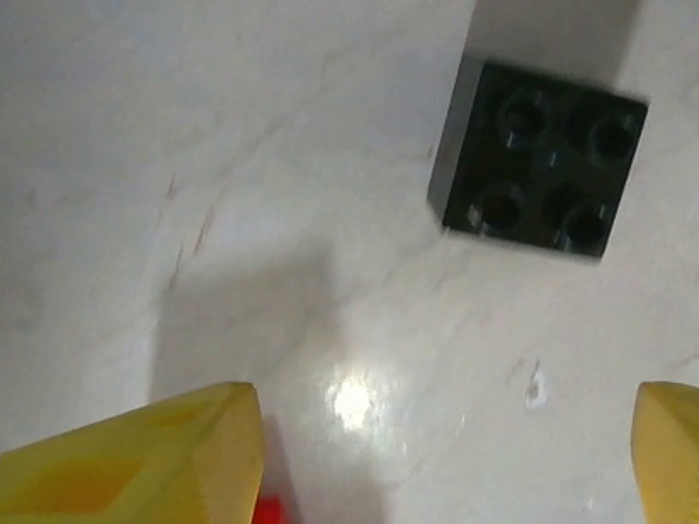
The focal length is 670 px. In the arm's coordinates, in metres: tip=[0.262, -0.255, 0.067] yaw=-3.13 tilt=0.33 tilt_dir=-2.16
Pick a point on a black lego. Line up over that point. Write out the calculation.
Black lego: pixel (539, 157)
Where the gripper would land: (400, 295)
Error right in the picture: about 0.022 m
Error up in the picture: about 0.032 m
Picture right, in the arm's axes = (cos(yaw), sin(yaw)) = (cos(-3.13), sin(-3.13)) = (-1.000, -0.012)
Picture up, in the arm's axes = (-sin(yaw), cos(yaw)) = (0.012, -1.000)
Move = error right * picture right + error up * picture up = 0.022 * (-1.000, -0.012) + 0.032 * (0.012, -1.000) = (-0.022, -0.032) m
Target = tip + move = (0.262, -0.255) + (-0.022, -0.032) = (0.240, -0.287) m
Distance to move = sqrt((-0.022)^2 + (-0.032)^2) = 0.039 m
Lined up to begin with (within 0.02 m)? 0.039 >= 0.02, so no
